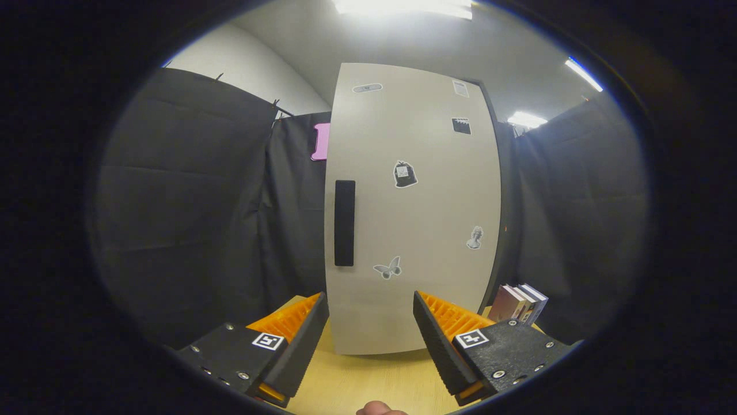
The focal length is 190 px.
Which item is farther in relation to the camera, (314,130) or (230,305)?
(314,130)

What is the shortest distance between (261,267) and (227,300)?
13.34 inches

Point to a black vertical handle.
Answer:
(344,223)

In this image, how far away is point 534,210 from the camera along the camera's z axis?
32.89 inches

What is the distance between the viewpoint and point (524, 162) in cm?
91.2

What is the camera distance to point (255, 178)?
0.983 m

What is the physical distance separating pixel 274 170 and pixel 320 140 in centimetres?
35.0

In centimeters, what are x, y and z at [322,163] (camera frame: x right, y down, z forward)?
(-30.4, -34.3, 104.5)

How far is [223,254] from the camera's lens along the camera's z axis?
29.01 inches

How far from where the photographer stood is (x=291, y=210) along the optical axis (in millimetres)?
1001

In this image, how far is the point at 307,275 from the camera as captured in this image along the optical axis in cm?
97.1

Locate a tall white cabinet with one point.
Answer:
(411,207)

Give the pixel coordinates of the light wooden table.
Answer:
(368,380)

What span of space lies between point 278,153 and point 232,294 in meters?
1.007

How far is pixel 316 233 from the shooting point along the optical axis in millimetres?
996

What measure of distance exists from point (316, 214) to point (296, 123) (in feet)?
2.409

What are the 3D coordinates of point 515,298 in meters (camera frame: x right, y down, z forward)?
(0.420, 0.285, 0.387)

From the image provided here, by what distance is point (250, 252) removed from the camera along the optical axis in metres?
0.912

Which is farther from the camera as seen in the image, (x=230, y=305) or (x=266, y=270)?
(x=266, y=270)
